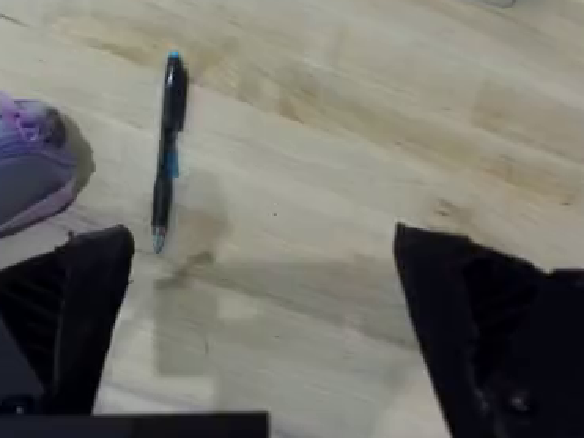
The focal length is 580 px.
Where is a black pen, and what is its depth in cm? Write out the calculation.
Location: (175, 93)
Edges: (159, 251), (179, 57)
Apparent size = √((179 - 159)² + (251 - 57)²) = 195 px
True size ≈ 14.4 cm
Depth = focal length × true size / apparent size = 580 × 14.4 / 195 = 42.8 cm
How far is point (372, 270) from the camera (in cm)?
43.2
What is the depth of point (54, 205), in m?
0.40
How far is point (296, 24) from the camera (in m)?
0.45
